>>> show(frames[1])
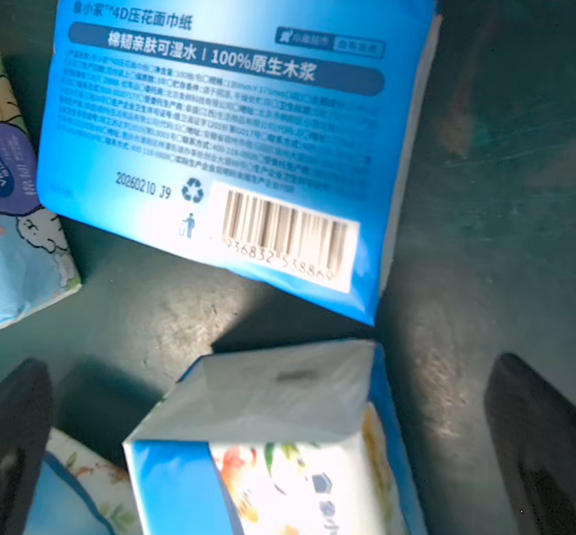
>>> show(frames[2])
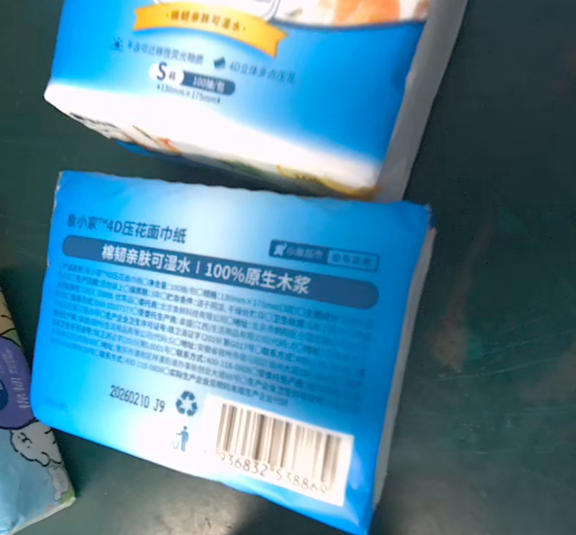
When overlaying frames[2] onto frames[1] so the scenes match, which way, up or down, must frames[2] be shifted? up
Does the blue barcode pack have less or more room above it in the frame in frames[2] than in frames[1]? more
